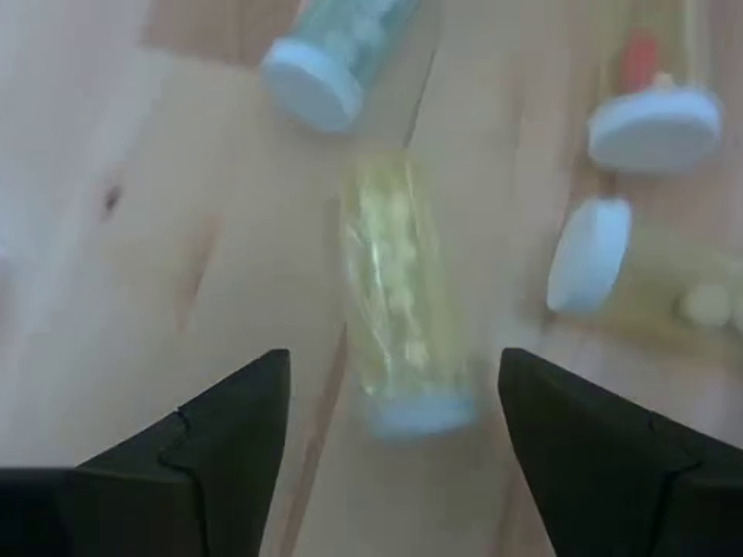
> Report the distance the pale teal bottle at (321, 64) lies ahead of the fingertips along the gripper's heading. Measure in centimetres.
Approximately 3 cm
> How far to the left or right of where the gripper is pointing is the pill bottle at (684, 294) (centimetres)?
Right: 7 cm
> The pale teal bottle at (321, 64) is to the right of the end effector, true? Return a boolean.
False
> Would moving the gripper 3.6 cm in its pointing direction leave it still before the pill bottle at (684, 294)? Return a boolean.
False
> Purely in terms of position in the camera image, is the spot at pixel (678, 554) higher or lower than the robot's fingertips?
Lower
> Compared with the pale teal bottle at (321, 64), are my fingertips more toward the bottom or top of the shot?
Bottom
